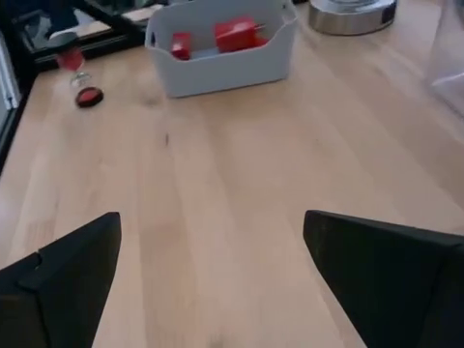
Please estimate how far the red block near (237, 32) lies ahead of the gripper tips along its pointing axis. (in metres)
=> 0.372
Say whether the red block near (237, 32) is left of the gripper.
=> no
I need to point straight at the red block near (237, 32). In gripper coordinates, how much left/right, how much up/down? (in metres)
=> 0.057 to the right, then 0.086 up
